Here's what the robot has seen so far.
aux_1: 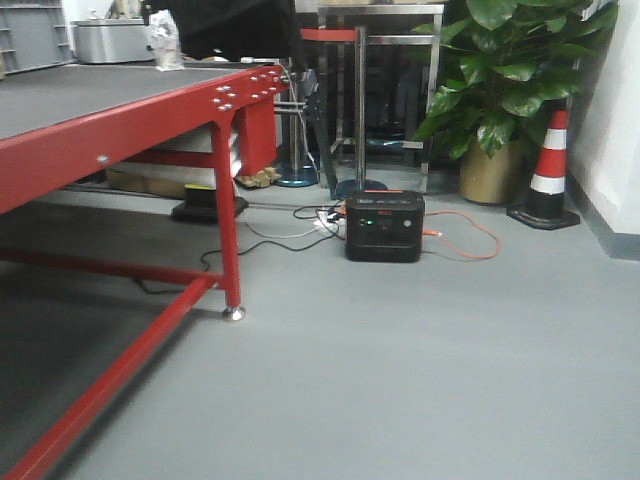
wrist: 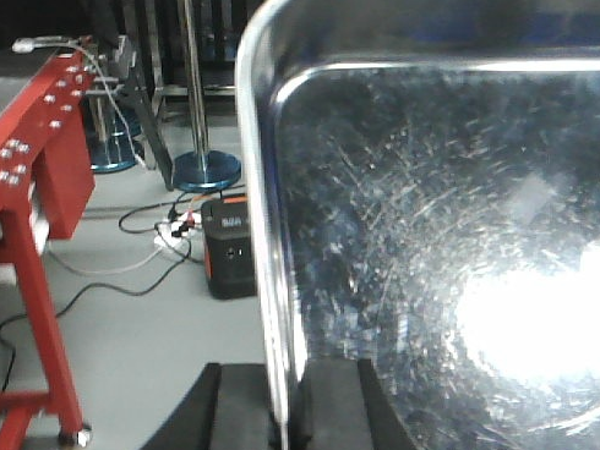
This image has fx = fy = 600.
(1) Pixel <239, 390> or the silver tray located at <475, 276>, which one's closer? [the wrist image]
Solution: That would be pixel <239, 390>.
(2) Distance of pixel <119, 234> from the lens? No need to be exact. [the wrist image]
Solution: 87 in from the camera.
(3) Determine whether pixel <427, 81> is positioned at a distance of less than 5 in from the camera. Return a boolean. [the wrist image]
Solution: False
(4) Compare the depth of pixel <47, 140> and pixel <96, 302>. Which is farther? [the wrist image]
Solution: Pixel <96, 302> is farther.
